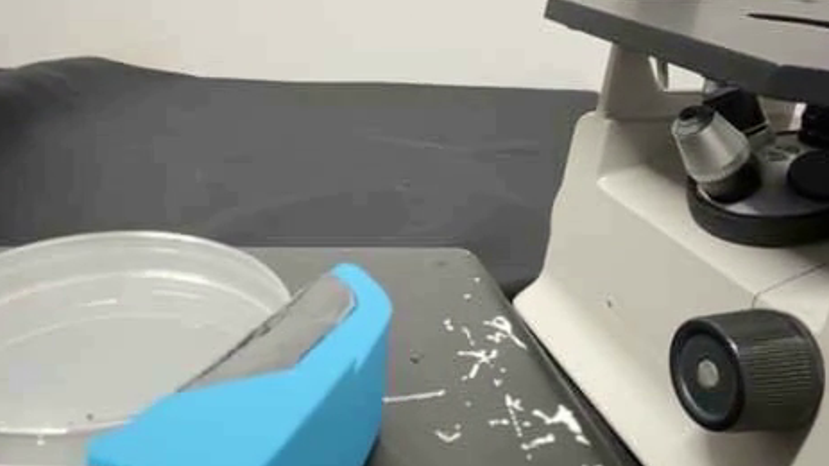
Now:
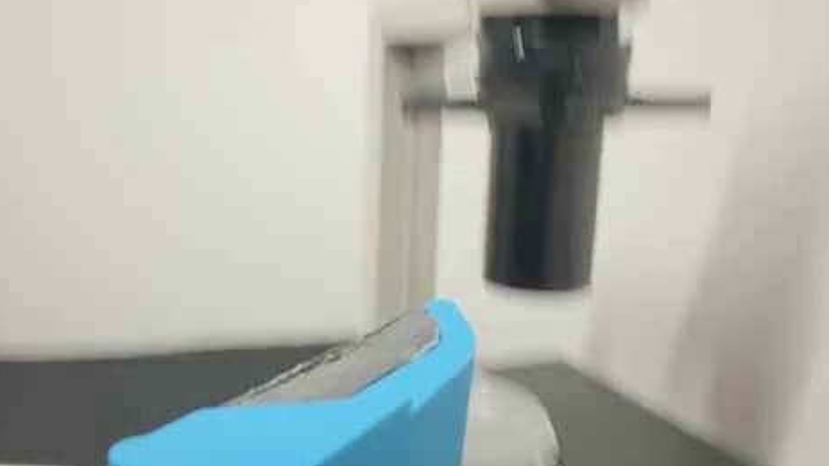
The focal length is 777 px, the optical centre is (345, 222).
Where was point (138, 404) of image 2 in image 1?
[336, 119]
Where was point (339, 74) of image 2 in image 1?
out of view
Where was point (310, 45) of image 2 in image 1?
out of view
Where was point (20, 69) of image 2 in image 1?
out of view
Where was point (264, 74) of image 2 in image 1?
out of view
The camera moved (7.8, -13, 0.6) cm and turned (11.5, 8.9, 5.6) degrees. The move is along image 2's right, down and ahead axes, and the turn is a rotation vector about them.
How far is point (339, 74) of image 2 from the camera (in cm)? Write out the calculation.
Match in image 1: out of view, so can't triangulate
Depth ≈ 88.3 cm
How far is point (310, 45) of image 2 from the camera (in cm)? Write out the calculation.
Match in image 1: out of view, so can't triangulate
Depth ≈ 87.9 cm
